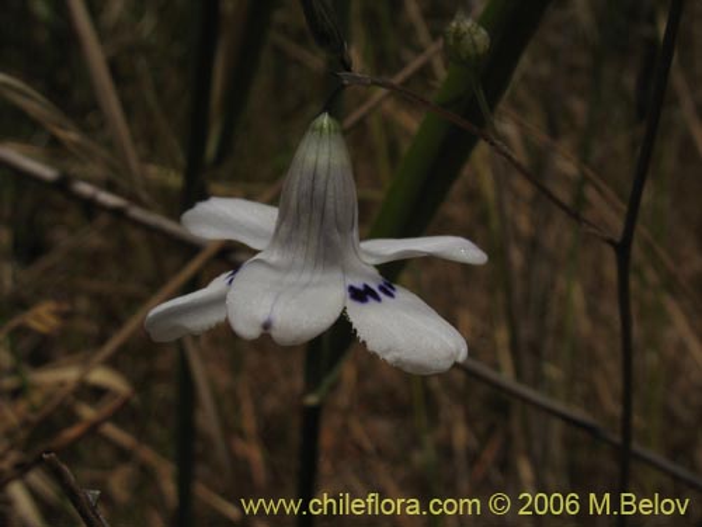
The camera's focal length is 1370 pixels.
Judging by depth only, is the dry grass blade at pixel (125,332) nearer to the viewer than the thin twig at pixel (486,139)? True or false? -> False.
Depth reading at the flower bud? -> 9.9 centimetres.
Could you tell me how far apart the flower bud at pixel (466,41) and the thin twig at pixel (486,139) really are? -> 0.7 centimetres.
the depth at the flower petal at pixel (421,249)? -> 9.8 centimetres.
